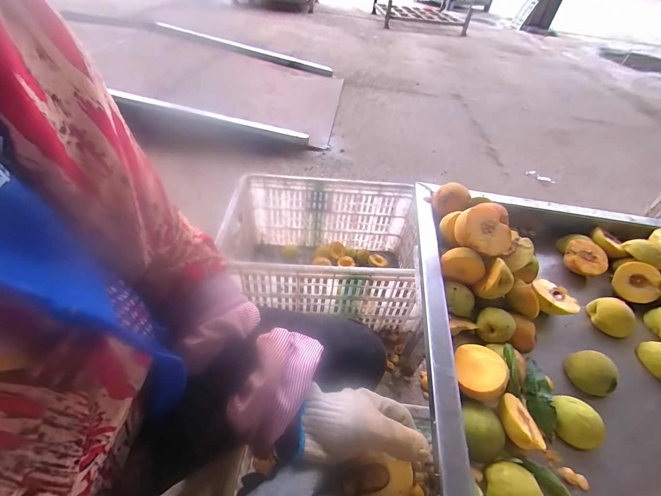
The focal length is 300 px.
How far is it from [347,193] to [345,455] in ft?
2.36

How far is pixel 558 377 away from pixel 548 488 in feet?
0.44

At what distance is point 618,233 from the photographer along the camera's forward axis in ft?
1.74

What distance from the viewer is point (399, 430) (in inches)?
10.01

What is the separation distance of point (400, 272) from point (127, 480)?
1.648 feet

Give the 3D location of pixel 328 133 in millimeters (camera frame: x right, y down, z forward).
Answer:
(-10, -676, 1766)

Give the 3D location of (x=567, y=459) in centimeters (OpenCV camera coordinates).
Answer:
(24.5, 21.8, 31.0)

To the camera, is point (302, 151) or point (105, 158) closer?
point (105, 158)

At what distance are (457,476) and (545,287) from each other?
30.4 centimetres

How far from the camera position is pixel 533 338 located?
38.8 cm

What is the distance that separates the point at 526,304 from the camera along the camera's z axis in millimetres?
399

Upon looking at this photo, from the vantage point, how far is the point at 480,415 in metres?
0.30

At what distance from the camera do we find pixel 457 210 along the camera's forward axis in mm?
480

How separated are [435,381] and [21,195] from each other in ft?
1.11

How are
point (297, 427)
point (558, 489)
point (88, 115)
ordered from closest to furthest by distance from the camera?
point (88, 115) → point (297, 427) → point (558, 489)

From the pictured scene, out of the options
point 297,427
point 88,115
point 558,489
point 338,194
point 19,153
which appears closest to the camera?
point 19,153

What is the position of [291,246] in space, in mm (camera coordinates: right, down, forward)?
(-134, -6, 1022)

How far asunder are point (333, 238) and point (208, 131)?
1030 mm

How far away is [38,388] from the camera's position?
144 millimetres

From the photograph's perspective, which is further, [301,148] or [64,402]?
[301,148]

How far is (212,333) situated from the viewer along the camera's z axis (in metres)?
0.26

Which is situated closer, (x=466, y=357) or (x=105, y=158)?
(x=105, y=158)

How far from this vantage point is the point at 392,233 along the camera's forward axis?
3.250 feet
